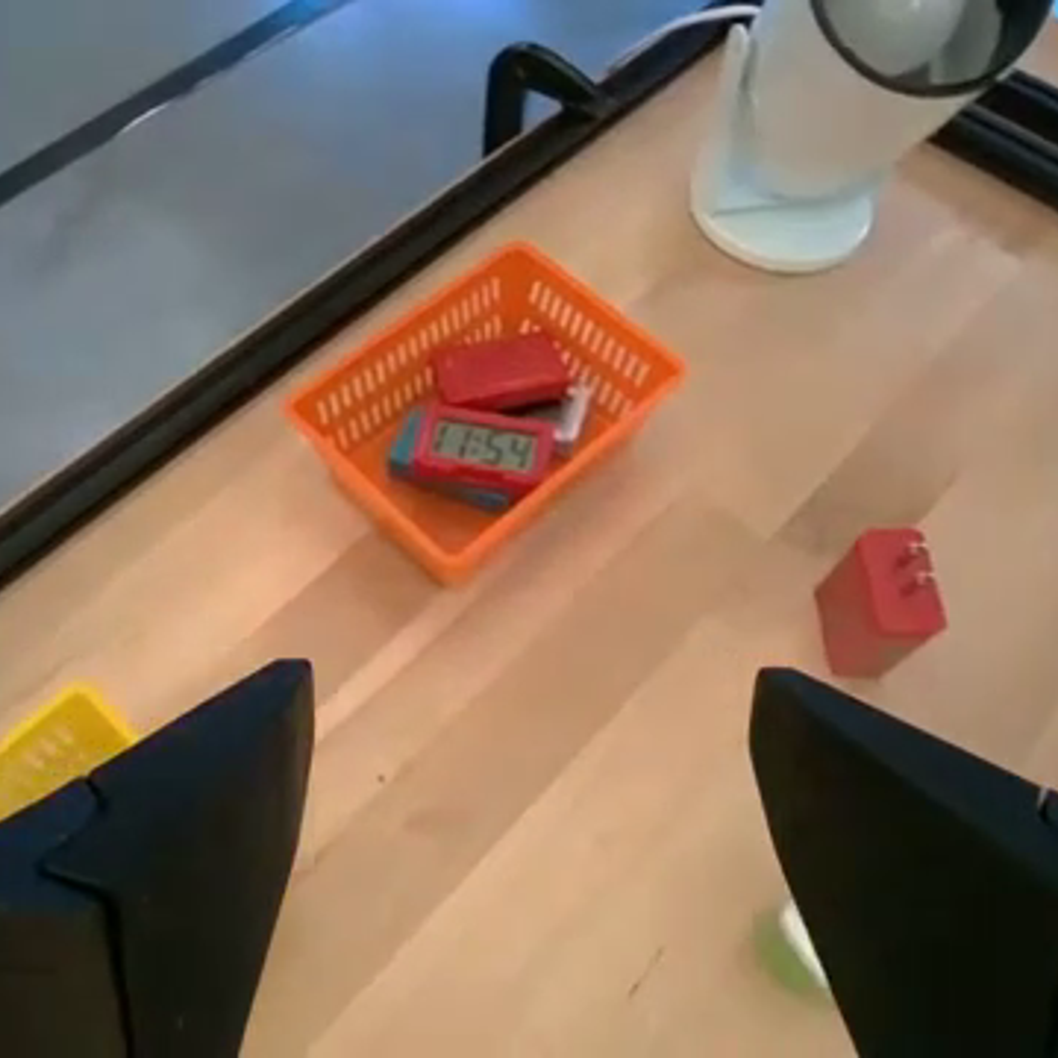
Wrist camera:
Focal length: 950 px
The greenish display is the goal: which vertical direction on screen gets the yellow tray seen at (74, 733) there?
up
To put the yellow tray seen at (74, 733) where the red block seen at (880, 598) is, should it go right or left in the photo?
right
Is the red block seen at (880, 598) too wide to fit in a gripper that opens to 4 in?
no
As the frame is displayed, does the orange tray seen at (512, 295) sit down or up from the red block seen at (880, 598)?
up
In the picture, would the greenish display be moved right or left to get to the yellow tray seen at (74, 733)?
left
